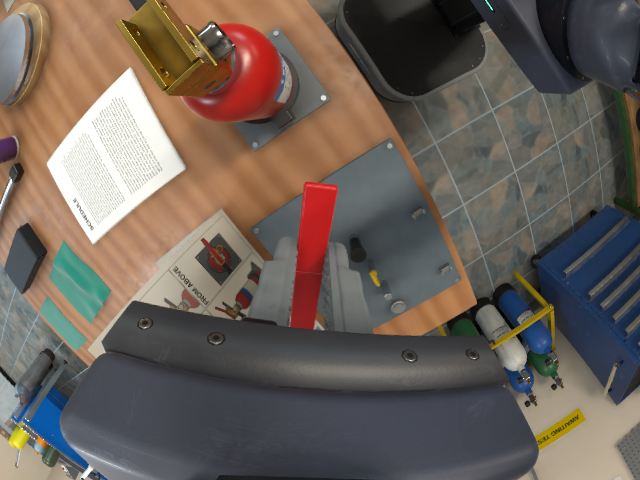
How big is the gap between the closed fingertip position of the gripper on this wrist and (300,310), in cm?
3.6

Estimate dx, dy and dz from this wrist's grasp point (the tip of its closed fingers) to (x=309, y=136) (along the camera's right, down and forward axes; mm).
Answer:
(-10, -164, 251)

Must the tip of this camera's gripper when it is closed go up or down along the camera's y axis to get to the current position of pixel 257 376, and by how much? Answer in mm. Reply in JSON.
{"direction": "down", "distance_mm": 22}

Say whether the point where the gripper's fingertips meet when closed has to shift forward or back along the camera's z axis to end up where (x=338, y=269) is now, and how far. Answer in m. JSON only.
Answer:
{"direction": "back", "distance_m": 0.032}

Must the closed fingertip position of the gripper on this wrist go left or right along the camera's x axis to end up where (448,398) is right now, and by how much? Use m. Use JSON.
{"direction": "right", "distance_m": 0.036}

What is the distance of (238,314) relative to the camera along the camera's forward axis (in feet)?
1.43

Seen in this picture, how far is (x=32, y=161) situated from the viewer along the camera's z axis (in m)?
0.40

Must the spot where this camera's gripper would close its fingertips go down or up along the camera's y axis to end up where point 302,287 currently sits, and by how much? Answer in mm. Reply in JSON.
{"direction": "down", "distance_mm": 19}

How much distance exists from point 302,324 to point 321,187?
0.305ft

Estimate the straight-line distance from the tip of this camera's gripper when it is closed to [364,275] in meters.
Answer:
0.36

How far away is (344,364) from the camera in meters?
0.07

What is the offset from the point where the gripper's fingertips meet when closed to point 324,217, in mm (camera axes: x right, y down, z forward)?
(7, -19, -26)

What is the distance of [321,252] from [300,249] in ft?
0.04

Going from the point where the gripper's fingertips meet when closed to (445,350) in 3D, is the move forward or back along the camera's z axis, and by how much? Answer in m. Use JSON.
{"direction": "back", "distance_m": 0.091}

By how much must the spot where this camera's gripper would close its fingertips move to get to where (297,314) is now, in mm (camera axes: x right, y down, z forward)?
(-9, 38, 11)

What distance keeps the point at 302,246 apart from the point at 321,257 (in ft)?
0.04

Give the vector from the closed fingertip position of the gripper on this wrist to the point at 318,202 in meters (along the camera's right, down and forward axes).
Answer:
(0.005, -0.026, -0.031)

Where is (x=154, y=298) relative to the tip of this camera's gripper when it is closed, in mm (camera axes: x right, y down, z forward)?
(-219, 71, 178)

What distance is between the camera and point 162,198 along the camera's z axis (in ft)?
1.48

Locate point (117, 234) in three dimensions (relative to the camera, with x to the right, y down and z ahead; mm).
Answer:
(-404, -11, 478)
